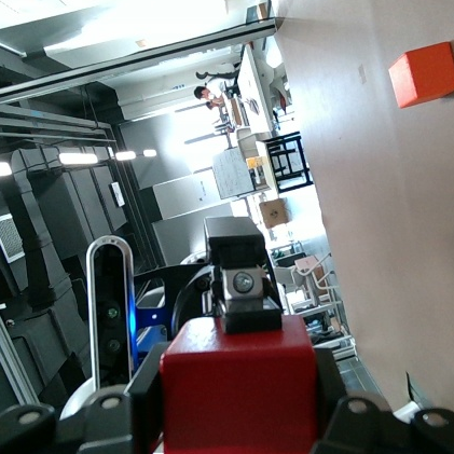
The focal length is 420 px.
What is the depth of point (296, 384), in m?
0.13
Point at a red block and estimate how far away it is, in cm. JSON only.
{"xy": [424, 74], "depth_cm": 42.5}
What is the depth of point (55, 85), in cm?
120.8
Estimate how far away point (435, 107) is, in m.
0.48
